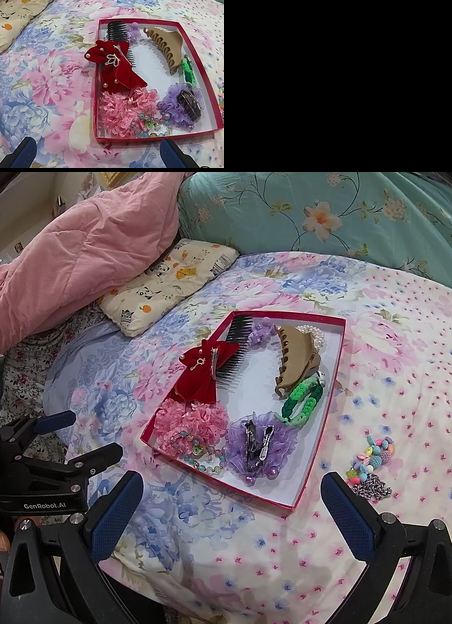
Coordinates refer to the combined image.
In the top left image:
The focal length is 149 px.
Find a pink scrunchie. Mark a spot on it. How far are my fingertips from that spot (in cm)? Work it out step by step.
Where the fingertips would meet: pixel (98, 134), depth ≈ 13.1 cm
Pink scrunchie: pixel (124, 108), depth ≈ 20.8 cm
Forward = object depth - fingertip depth = 20.8 - 13.1 = 7.7 cm
Right of the fingertips ≈ 3.8 cm
Down from the fingertips ≈ -1.7 cm
Distance = sqrt(forward^2 + right^2 + down^2) = sqrt(7.7^2 + 3.8^2 + (-1.7)^2) = 8.8 cm
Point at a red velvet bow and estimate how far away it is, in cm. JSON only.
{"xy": [117, 72], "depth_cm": 20.9}
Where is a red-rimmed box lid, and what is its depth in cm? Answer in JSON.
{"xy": [156, 137], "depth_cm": 18.6}
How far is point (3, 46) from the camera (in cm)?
33.7
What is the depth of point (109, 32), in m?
0.31
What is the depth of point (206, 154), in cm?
18.2
